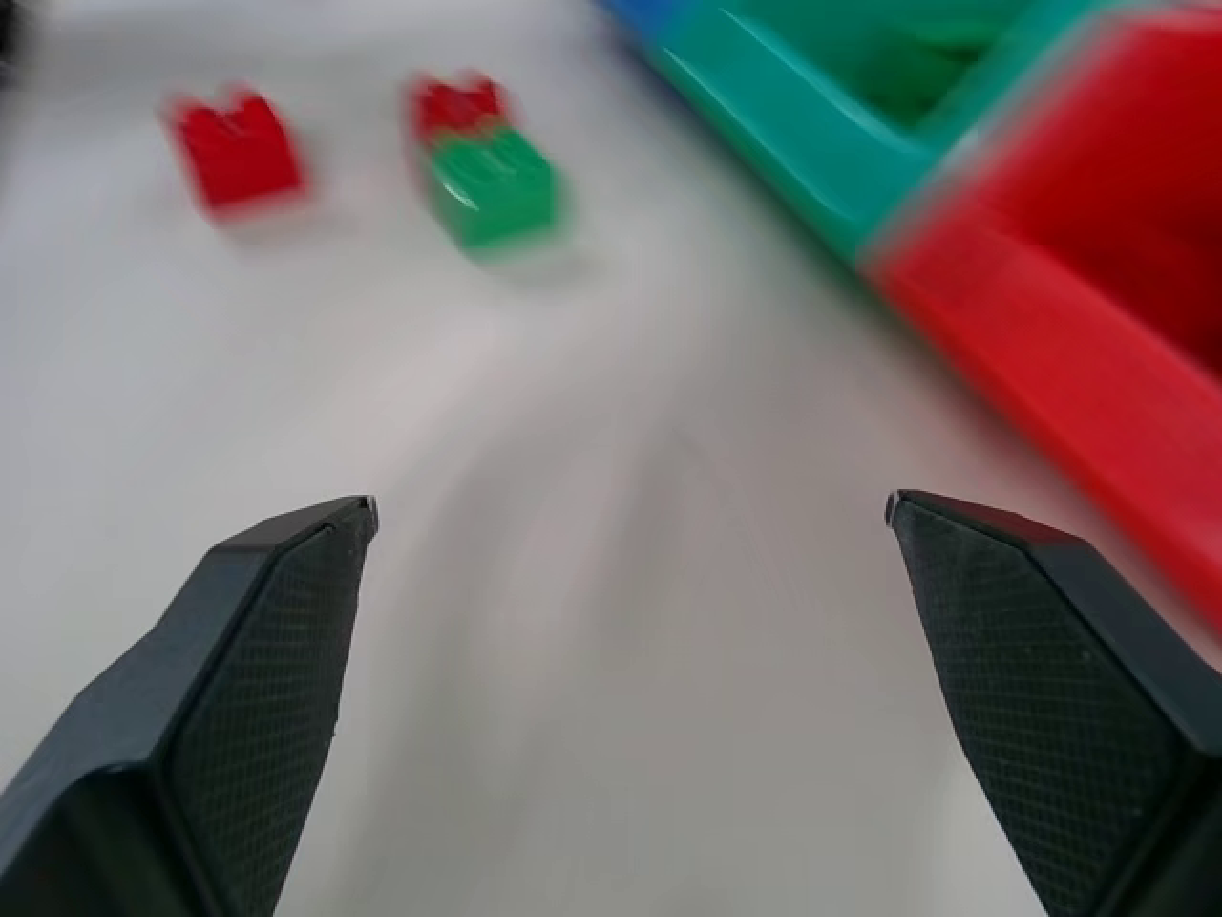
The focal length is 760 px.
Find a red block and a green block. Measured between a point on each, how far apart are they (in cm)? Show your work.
Red block: pixel (239, 161), depth ≈ 22.3 cm
Green block: pixel (493, 191), depth ≈ 21.6 cm
Offset across the image ≈ 7.8 cm
Depth offset = 22.3 − 21.6 = 0.7 cm
Distance = √(offset across the image² + depth offset²) = √(7.8² + 0.7²) = 7.8 cm
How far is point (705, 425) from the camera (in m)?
0.186
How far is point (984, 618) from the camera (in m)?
0.080
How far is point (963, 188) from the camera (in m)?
0.174
